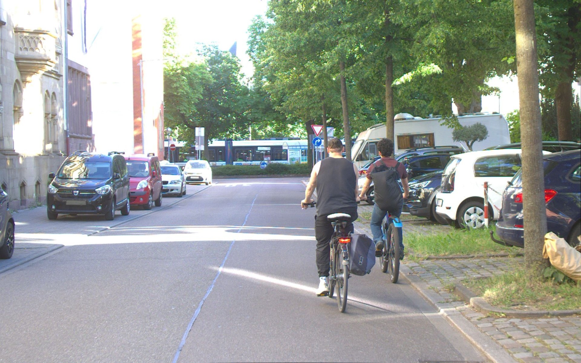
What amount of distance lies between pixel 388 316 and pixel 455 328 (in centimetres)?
82

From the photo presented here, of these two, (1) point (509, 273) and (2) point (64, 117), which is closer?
(1) point (509, 273)

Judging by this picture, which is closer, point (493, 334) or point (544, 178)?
point (493, 334)

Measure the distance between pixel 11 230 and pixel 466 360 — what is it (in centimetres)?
969

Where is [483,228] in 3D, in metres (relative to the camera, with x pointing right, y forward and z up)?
(3.53, 18.81, -0.91)

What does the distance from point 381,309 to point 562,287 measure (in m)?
1.83

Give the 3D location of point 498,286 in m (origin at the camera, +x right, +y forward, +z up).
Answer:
(2.25, 11.10, -1.16)

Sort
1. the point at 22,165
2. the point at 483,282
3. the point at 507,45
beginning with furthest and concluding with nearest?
the point at 22,165 > the point at 507,45 > the point at 483,282

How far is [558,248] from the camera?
1032 cm

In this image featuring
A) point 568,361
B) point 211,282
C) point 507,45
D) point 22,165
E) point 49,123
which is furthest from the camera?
point 49,123

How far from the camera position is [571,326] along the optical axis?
9159mm

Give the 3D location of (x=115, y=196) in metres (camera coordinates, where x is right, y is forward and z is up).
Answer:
(-4.41, 26.49, -0.47)

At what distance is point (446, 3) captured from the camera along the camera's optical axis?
21.1 metres

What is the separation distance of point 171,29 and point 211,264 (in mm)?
57352

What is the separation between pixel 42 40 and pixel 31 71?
0.99 m

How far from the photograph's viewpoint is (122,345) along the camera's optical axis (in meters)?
8.56

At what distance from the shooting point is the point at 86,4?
41628 mm

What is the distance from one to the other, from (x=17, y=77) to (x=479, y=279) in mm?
20676

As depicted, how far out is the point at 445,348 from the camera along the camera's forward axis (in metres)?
8.45

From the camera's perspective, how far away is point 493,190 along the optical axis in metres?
17.3

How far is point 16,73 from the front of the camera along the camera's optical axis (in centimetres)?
2981

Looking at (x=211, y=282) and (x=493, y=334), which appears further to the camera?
(x=211, y=282)

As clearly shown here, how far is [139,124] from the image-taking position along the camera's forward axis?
61.8 m
